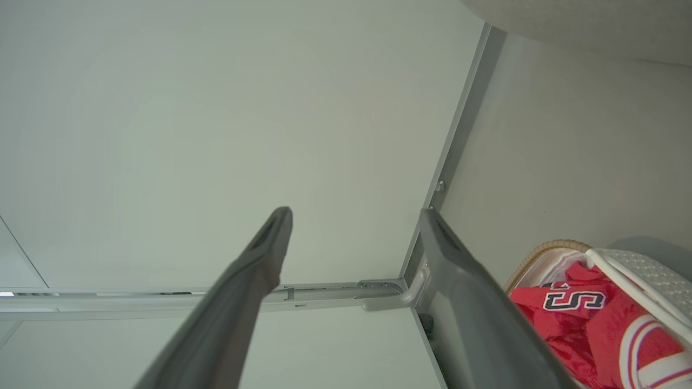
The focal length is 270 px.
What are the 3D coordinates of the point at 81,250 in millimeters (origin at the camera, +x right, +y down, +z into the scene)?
(-730, 157, 704)

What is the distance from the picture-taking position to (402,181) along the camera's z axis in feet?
2.544

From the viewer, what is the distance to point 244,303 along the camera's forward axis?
0.227ft

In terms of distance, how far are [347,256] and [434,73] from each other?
0.609 m

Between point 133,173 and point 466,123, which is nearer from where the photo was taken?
point 133,173

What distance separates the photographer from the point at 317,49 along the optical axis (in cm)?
56.2

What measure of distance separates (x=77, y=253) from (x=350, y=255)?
78.6 centimetres

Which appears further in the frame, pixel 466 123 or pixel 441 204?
pixel 441 204

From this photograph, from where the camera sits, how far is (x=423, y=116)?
0.679 metres

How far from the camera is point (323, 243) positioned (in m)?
0.859

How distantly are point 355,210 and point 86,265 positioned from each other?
2.598 feet

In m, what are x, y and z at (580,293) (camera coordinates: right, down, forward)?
(0.291, 0.123, 0.320)

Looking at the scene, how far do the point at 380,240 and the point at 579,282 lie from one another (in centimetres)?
59.0

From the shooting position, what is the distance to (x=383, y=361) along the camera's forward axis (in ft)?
2.382

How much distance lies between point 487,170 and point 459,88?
0.218 metres

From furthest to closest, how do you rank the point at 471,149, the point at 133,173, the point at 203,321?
1. the point at 471,149
2. the point at 133,173
3. the point at 203,321

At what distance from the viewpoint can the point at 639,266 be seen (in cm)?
29.1

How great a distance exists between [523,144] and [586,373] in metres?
0.424

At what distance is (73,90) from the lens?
1.663ft

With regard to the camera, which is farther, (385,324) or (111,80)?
(385,324)

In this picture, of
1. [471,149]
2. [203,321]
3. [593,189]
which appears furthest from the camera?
[471,149]

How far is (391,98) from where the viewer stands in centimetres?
64.2

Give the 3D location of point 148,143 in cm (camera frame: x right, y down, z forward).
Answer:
(-44.5, -11.4, 59.1)
